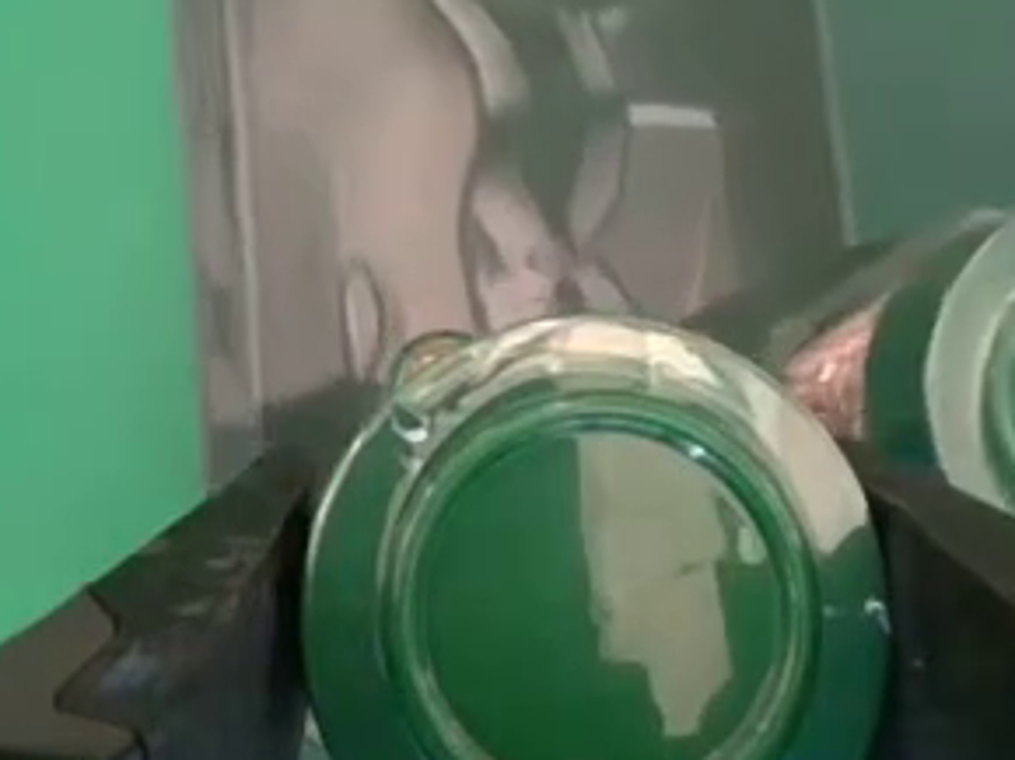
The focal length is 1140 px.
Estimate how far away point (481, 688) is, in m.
0.08
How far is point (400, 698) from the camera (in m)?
0.08
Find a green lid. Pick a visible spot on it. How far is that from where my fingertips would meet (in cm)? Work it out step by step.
Where the fingertips would meet: at (545, 510), depth ≈ 10.9 cm
Green lid: at (596, 653), depth ≈ 8.2 cm
Forward = object depth - fingertip depth = 8.2 - 10.9 = -2.7 cm
Right of the fingertips ≈ 0.1 cm
Down from the fingertips ≈ 0.6 cm
Straight-line distance = √(forward² + right² + down²) = √((-2.7)² + 0.1² + 0.6²) = 2.8 cm
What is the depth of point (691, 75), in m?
0.23
